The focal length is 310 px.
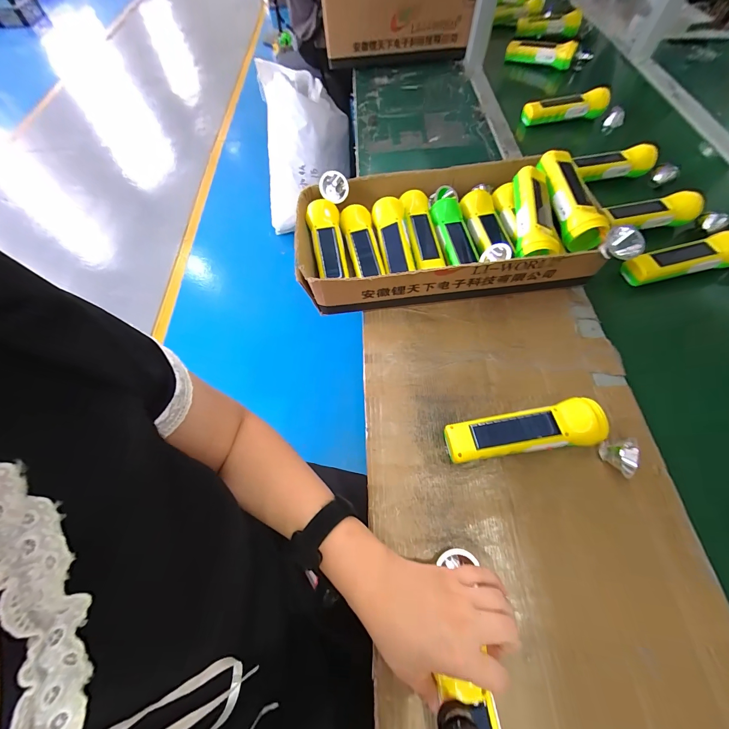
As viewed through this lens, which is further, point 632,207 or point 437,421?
point 632,207

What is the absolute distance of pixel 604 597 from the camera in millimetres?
315

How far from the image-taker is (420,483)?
1.177 feet

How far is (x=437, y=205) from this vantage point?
0.508 m

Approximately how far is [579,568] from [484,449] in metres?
0.153

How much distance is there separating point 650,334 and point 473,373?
29.43 inches

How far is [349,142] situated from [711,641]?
156.5 centimetres

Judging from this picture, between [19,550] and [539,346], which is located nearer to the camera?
[19,550]

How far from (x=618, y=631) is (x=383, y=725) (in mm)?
236

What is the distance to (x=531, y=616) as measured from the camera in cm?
30.5

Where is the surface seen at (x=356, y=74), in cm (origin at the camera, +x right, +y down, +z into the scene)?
(-2.2, -75.5, 81.8)

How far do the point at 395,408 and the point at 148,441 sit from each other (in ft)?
0.900

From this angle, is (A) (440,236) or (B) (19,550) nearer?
(B) (19,550)

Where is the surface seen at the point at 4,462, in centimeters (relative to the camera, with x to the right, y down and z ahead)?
(-14.5, 4.0, 12.7)

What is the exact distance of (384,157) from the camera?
0.690 metres

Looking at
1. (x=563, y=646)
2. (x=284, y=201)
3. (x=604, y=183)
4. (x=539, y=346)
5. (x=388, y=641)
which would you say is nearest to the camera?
(x=388, y=641)

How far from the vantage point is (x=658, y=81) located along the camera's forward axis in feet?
2.500

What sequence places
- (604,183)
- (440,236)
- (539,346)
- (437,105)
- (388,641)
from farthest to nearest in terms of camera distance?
(437,105), (604,183), (440,236), (539,346), (388,641)

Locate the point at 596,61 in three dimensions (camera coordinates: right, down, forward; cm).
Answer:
(76.4, -100.0, 103.7)

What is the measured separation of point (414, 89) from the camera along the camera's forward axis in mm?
820

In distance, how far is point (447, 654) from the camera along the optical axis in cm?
23.4

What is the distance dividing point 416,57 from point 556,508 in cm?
114.7

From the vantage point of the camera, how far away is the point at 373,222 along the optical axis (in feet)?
1.643
